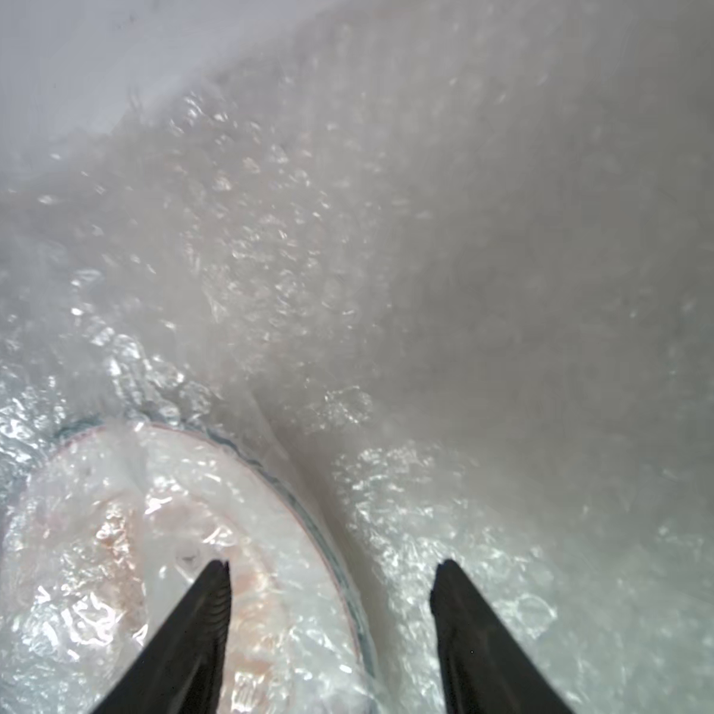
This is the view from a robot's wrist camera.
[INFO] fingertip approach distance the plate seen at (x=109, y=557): 2.3 inches
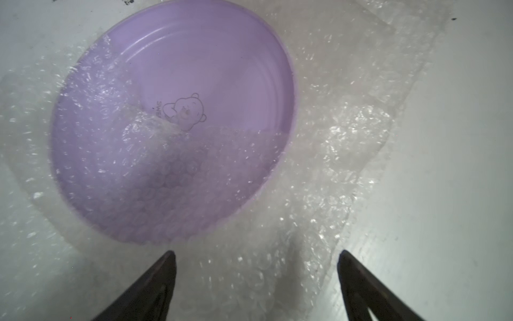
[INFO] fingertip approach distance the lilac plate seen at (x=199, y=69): 5.3 inches
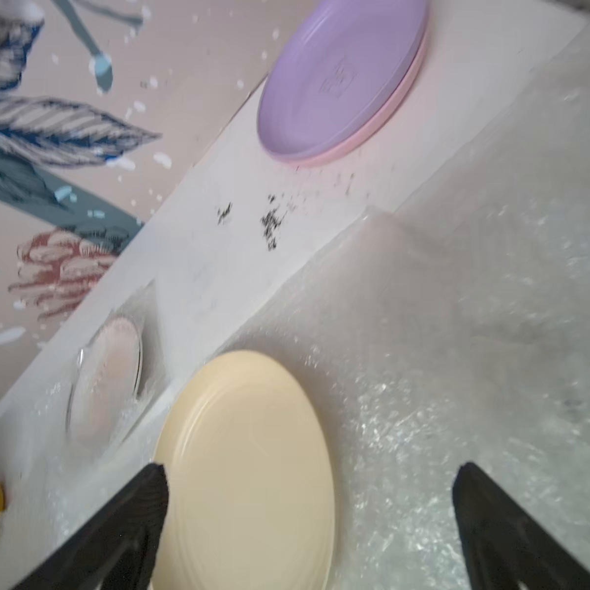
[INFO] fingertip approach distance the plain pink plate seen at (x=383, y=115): 10.1 inches
